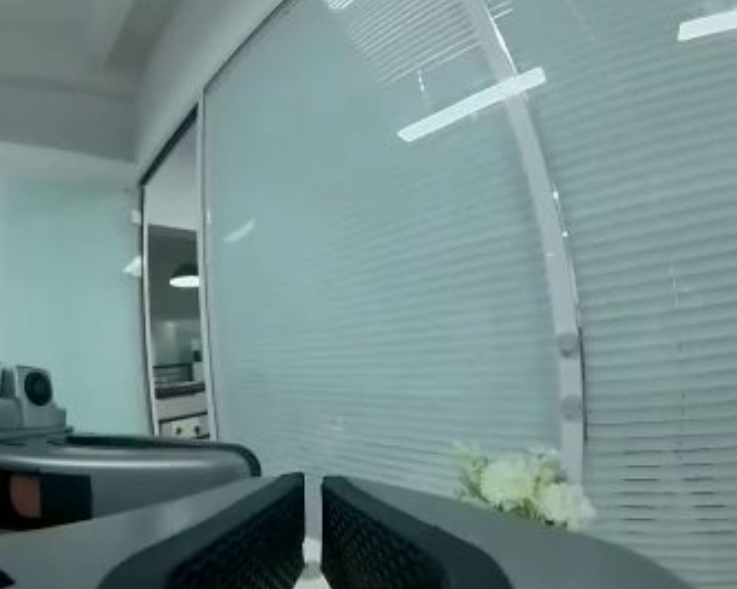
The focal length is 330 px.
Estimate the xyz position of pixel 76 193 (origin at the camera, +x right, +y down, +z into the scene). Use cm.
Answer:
(-162.7, -60.5, 140.1)

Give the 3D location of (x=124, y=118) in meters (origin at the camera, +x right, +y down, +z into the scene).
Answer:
(-1.547, -1.193, 1.668)

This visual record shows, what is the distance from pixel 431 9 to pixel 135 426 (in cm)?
217.2

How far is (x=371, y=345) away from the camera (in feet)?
2.31

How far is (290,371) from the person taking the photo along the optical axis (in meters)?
0.84

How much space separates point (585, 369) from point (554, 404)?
74 millimetres

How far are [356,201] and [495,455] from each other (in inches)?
23.05

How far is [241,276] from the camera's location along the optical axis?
0.98 m

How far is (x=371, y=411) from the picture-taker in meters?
0.70

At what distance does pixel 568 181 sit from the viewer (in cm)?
49.0

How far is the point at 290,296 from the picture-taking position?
33.51 inches

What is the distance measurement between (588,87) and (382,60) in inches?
17.88

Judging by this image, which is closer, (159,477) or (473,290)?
(159,477)

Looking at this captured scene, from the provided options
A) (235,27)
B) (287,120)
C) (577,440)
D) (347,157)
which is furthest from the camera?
(235,27)

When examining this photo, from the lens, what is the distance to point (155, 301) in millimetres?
1844

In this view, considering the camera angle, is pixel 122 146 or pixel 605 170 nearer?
pixel 605 170

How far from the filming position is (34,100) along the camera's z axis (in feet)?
3.96

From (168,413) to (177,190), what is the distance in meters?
1.44

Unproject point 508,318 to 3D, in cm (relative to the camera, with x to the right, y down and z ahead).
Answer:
(23.5, 3.9, 54.6)

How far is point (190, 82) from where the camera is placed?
4.080 ft

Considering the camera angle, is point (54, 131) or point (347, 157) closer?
point (347, 157)

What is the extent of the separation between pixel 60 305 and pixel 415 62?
1.89 metres

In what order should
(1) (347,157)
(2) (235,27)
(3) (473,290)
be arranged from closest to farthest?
1. (3) (473,290)
2. (1) (347,157)
3. (2) (235,27)
